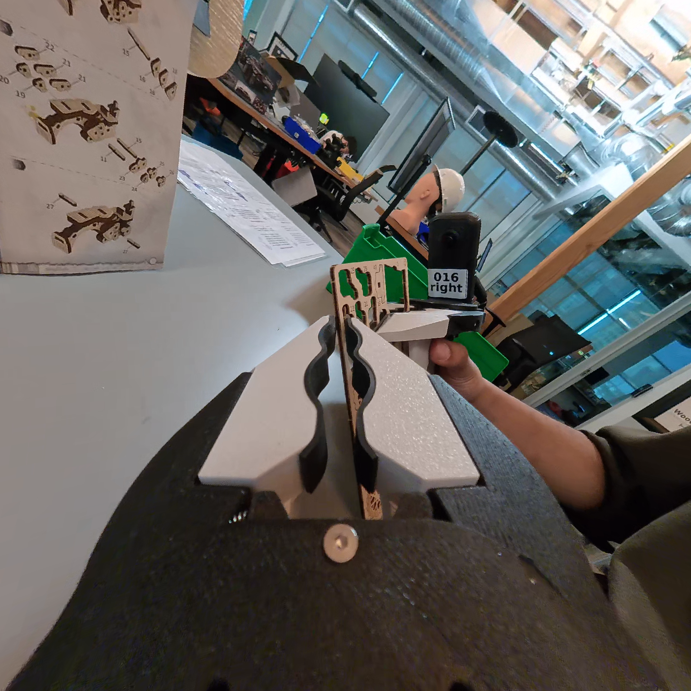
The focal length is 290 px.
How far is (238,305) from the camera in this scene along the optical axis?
26.4cm

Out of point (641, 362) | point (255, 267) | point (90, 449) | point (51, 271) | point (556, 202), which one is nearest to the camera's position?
point (90, 449)

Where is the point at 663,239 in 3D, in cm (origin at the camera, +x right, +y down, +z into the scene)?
(341.5, -113.3, 311.0)

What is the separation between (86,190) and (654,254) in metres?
5.79

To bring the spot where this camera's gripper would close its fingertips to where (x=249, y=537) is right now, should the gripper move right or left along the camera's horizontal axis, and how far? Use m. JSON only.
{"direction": "left", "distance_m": 0.017}

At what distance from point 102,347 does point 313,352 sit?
13.0 centimetres

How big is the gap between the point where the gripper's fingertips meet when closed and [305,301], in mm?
220

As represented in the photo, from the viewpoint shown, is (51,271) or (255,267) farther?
(255,267)

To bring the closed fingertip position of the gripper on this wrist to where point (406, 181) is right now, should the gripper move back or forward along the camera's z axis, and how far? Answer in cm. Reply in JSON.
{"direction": "forward", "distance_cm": 102.4}

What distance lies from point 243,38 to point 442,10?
3573mm

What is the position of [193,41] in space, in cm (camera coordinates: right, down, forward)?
(-10.9, -21.7, 20.6)

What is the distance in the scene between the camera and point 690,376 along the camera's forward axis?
2177 millimetres

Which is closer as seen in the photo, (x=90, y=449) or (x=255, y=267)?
(x=90, y=449)

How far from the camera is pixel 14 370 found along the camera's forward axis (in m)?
0.12

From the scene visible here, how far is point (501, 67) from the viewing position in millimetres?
3698

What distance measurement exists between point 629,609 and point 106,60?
482mm

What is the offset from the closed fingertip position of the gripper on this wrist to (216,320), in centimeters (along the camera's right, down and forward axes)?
(-10.2, -0.5, 7.8)

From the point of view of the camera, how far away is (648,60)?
2.54 m

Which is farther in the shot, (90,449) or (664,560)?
(664,560)

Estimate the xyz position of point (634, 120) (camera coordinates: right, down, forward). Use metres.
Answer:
(2.810, -2.190, 2.821)

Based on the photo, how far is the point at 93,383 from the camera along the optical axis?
14.1cm

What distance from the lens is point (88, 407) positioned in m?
0.13

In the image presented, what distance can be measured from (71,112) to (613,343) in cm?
435.9

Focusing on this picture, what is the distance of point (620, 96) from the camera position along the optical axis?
301.9 cm

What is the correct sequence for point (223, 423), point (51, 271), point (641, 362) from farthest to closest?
1. point (641, 362)
2. point (51, 271)
3. point (223, 423)

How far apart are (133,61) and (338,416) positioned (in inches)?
10.06

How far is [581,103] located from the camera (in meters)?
3.36
